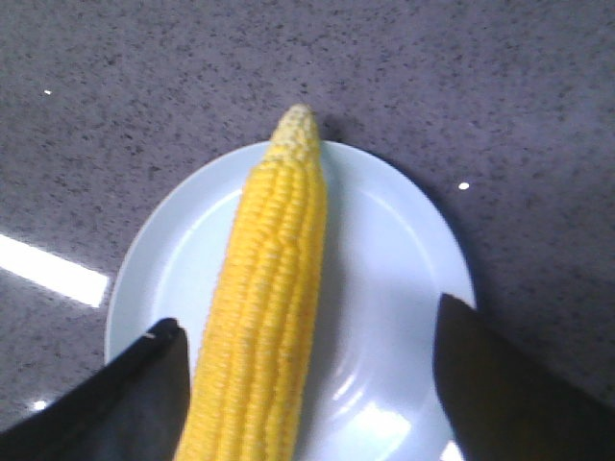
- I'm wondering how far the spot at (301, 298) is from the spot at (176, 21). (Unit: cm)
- Best guess: 21 cm.
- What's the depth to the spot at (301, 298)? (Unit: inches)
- It's 8 in away.
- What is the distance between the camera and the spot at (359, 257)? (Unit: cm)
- Roughly 23 cm.
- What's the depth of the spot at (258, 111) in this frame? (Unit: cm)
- The camera is 27 cm from the spot at (258, 111).
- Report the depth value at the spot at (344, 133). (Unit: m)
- About 0.25 m.
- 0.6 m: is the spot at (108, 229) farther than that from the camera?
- Nope
